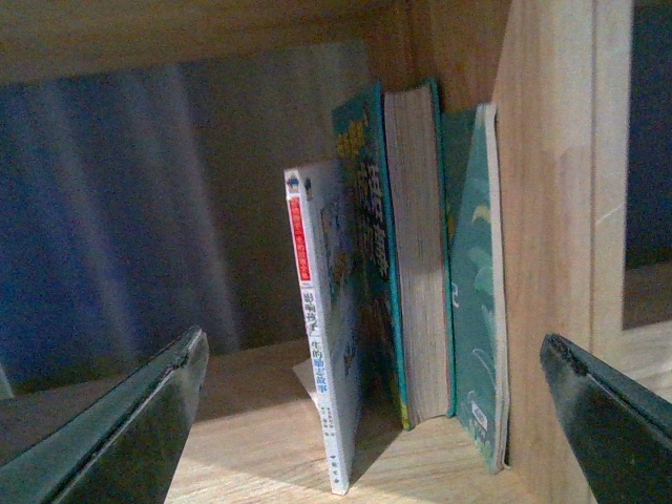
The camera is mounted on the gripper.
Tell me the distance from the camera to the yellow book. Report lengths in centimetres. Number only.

Not in the image

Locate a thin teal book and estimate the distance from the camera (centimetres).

(475, 282), 25.7 cm

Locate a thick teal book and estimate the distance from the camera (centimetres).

(403, 253), 28.7 cm

